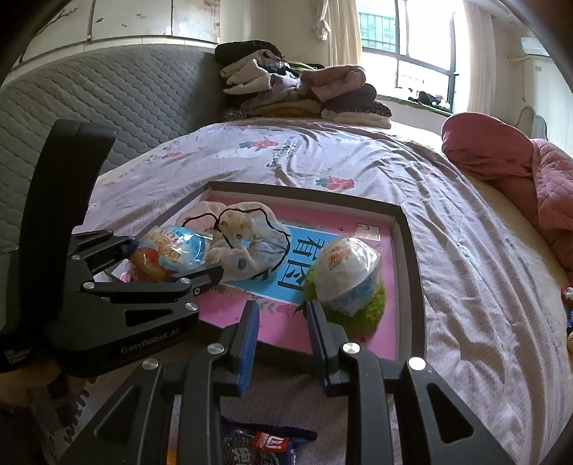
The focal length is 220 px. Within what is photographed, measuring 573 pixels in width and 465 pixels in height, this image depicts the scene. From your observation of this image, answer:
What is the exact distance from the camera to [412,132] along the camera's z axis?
926 mm

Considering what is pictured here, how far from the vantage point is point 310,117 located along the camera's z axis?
104.8 centimetres

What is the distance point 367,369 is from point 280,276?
0.155 meters

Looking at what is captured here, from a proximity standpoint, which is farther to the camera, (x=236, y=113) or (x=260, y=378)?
(x=236, y=113)

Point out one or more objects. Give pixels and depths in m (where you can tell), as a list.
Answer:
- white egg [347,271]: 0.128 m
- grey padded headboard [107,107]
- snack packet [265,444]

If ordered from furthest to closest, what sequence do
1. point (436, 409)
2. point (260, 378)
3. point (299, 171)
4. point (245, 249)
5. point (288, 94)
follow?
1. point (288, 94)
2. point (299, 171)
3. point (245, 249)
4. point (260, 378)
5. point (436, 409)

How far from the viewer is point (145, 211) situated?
0.319 m

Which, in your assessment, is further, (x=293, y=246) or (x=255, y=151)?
(x=255, y=151)

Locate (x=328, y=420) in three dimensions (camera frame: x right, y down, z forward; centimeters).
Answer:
(2.9, 11.3, 11.1)

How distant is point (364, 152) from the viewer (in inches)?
20.07

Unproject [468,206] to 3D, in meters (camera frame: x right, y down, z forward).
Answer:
(0.377, -0.090, 0.327)

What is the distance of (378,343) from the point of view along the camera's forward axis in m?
0.149

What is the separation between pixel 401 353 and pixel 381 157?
19.68 inches

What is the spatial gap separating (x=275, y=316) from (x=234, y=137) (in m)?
0.651

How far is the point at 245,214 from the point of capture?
20.9cm

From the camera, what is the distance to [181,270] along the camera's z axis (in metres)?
0.140

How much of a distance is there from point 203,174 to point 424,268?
431 millimetres

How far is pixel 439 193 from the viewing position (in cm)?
35.8
